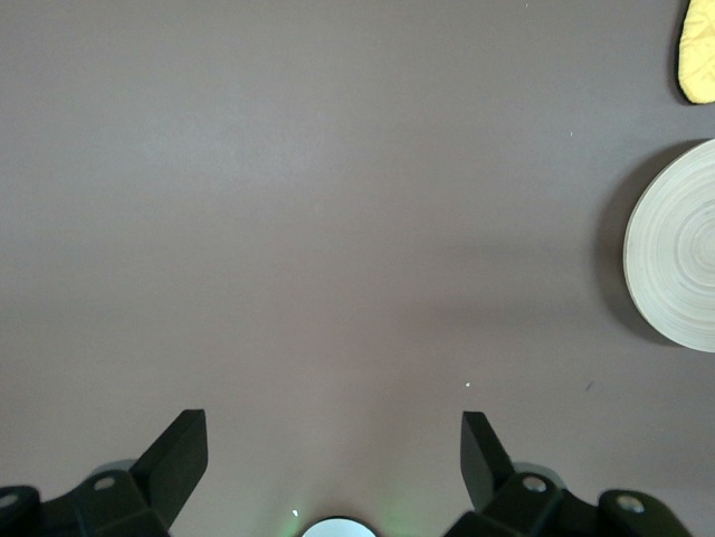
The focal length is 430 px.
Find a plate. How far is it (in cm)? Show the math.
Location: (668, 248)
Edges: (669, 166), (669, 337)
Apparent span = 337 − 166 = 171 px
True span ≈ 24.7 cm
Distance from the camera = focal length × true span ÷ apparent span = 430 × 24.7 ÷ 171 = 62.1 cm
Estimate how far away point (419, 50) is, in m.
0.585
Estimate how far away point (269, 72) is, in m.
0.597
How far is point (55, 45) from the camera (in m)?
0.599
